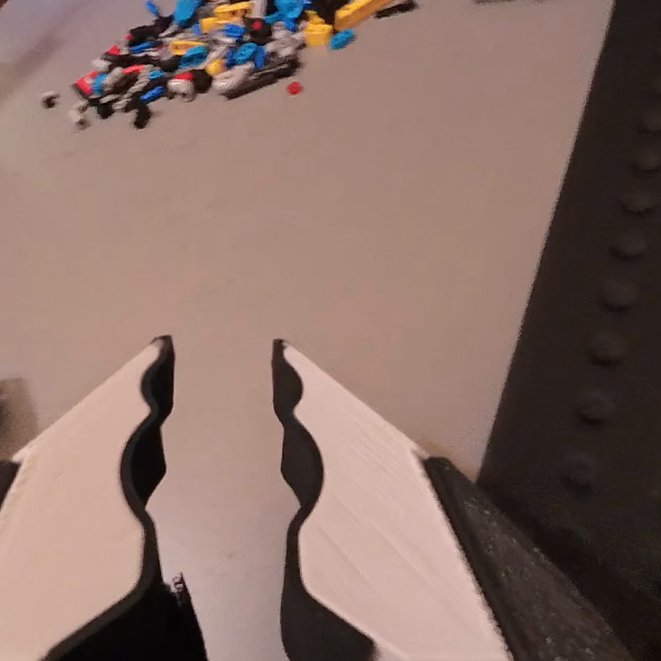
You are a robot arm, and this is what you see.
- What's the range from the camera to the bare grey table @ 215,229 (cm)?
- 28.1 cm
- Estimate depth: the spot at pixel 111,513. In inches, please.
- 2.9 in
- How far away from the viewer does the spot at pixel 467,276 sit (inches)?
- 9.5 in
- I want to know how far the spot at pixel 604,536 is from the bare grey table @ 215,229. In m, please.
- 0.211 m
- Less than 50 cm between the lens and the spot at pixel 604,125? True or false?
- true
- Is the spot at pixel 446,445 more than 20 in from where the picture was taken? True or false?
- false
